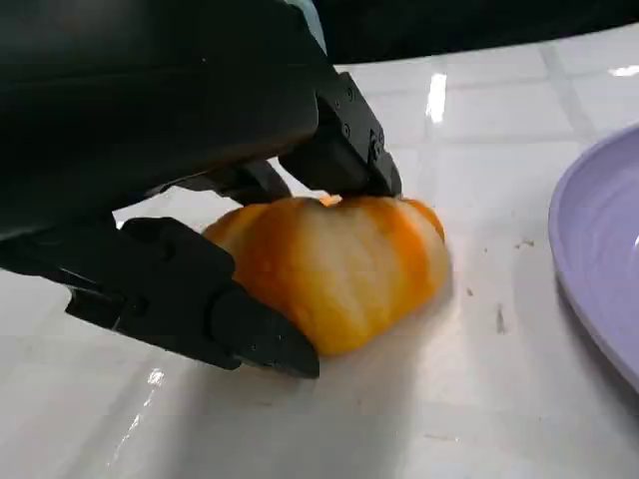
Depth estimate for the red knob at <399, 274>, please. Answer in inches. Not visible.
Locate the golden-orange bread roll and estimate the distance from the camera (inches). <334, 268>, 5.1 inches
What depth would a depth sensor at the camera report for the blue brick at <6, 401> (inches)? Not in the image.
